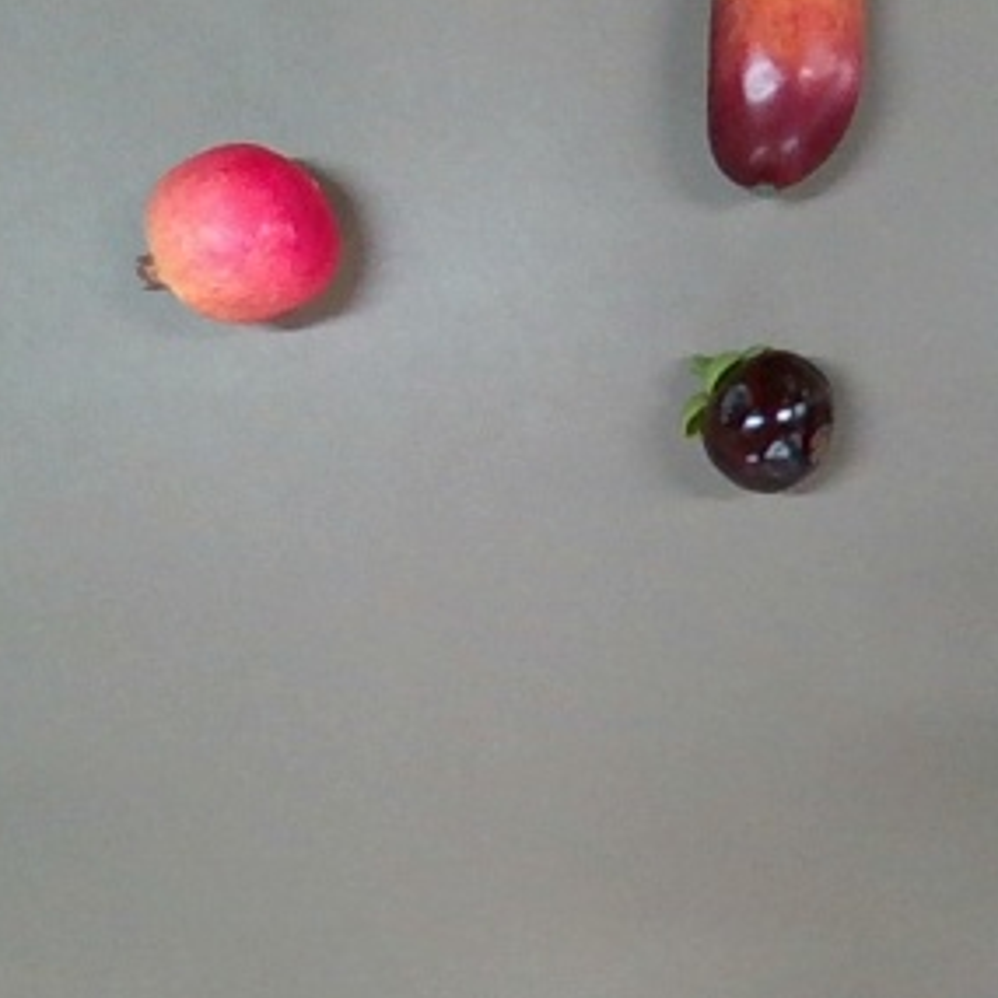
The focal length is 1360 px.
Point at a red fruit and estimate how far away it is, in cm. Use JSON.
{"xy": [246, 243], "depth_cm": 56.1}
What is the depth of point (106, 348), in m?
0.64
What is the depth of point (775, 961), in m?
0.66
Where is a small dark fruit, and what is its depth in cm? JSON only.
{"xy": [758, 414], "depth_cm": 56.9}
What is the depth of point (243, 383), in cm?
63.8
